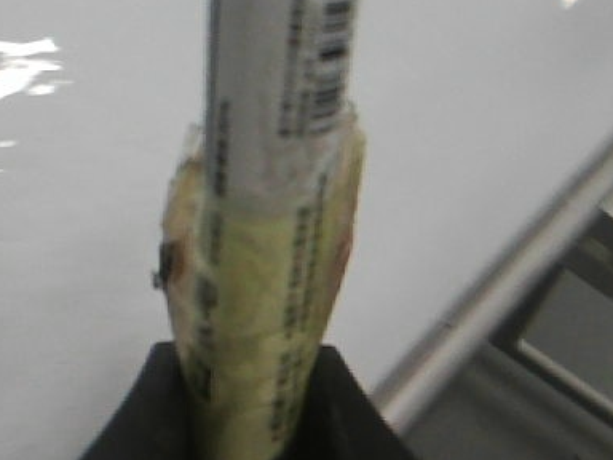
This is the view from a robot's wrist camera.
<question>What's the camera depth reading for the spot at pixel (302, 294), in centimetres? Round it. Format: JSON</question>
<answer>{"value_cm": 9}</answer>
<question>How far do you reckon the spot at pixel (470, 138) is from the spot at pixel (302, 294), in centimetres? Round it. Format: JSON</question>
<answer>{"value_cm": 18}</answer>
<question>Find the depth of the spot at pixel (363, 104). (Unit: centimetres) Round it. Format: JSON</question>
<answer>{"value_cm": 23}</answer>
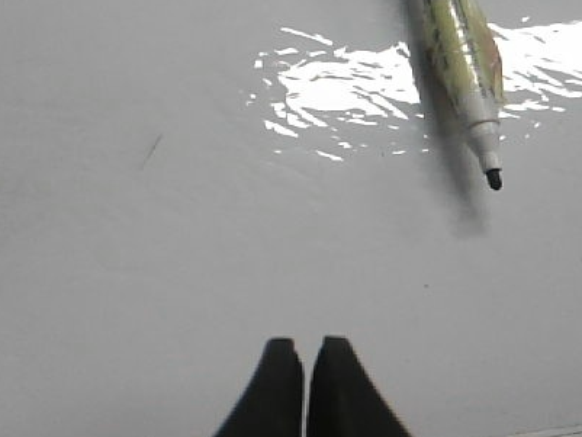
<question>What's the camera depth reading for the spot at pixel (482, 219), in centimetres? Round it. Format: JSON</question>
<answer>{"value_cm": 28}</answer>
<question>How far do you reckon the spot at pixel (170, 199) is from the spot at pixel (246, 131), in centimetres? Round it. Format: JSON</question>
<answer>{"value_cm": 4}</answer>
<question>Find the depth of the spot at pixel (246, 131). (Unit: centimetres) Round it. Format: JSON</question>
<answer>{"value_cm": 29}</answer>
